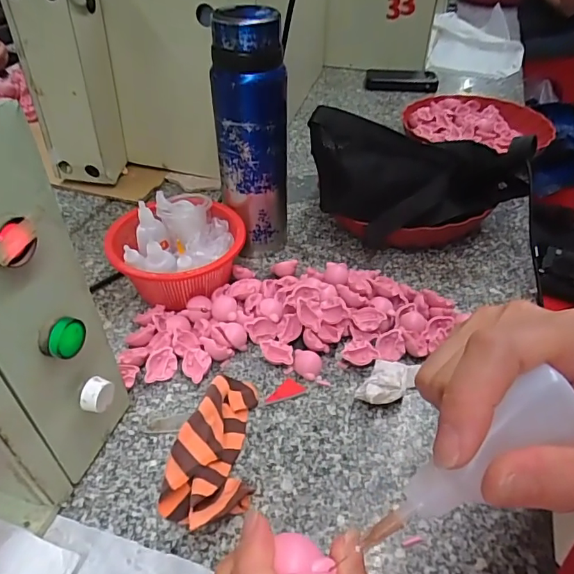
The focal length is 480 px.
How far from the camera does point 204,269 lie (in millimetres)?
486

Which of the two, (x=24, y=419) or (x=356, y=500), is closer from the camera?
(x=24, y=419)

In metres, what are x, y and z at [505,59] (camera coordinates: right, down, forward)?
(0.555, -0.580, 1.215)

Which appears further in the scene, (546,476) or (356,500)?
(356,500)

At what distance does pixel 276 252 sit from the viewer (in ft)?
2.044

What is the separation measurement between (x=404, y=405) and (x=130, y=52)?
564 mm

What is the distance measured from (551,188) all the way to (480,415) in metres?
1.285

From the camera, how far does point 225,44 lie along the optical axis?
0.459 m

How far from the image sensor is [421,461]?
409mm

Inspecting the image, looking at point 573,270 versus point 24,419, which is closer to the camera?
point 24,419

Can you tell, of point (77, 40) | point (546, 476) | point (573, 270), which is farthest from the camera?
point (573, 270)

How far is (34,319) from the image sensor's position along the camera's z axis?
30.4 cm

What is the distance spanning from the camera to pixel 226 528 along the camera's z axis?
36.5cm

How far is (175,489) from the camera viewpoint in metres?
0.376

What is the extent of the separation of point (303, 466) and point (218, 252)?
0.253 m

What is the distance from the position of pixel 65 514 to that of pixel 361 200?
431 mm

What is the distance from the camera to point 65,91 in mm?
629

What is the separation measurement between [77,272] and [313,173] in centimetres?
52.2

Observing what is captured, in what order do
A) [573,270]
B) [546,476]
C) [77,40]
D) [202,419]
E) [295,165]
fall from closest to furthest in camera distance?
[546,476] → [202,419] → [77,40] → [295,165] → [573,270]

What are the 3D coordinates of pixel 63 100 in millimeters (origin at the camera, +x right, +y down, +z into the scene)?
(-298, -248, 636)

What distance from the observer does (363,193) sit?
1.868ft

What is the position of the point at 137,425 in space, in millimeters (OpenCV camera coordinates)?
(-136, 125, 433)

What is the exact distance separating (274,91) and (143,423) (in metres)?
0.352
